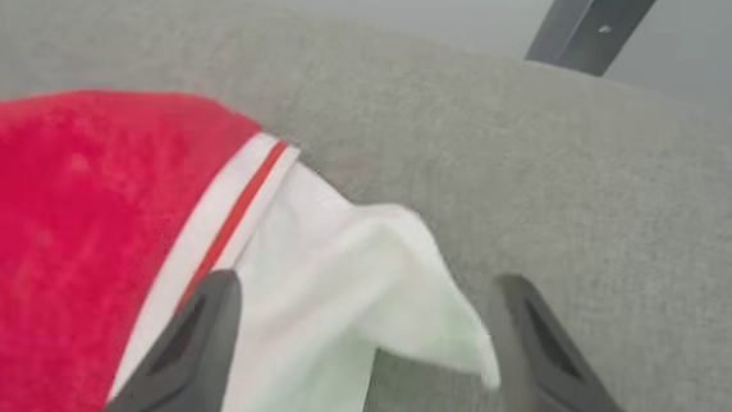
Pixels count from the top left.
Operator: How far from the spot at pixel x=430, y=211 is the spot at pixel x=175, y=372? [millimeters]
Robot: 168 mm
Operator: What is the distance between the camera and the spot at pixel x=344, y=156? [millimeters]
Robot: 248 mm
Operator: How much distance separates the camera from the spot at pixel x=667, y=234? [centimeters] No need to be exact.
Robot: 26 cm
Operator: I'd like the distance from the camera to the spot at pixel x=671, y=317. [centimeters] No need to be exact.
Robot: 24 cm
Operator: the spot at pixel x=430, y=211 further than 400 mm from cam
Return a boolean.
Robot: False
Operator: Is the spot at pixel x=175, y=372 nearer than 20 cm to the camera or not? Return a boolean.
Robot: True
